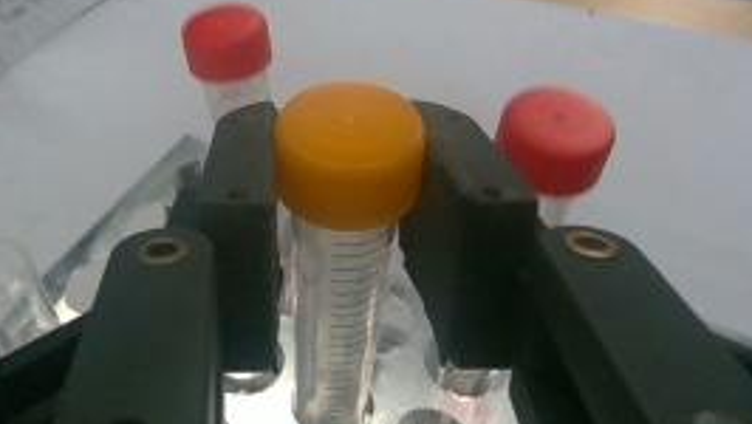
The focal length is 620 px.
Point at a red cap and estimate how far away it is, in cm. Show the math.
Position in the image: (227, 43)
Opposite edges: (184, 50), (268, 36)
Size in pixels = sqrt((268 - 184)^2 + (50 - 36)^2) = 85 px
True size ≈ 2.0 cm
Depth = focal length * true size / size in pixels = 620 * 2.0 / 85 = 14.6 cm
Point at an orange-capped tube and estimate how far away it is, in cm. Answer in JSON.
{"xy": [349, 125], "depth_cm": 9.3}
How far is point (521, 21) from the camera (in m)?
0.40
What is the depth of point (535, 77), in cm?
35.2
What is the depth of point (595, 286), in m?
0.07
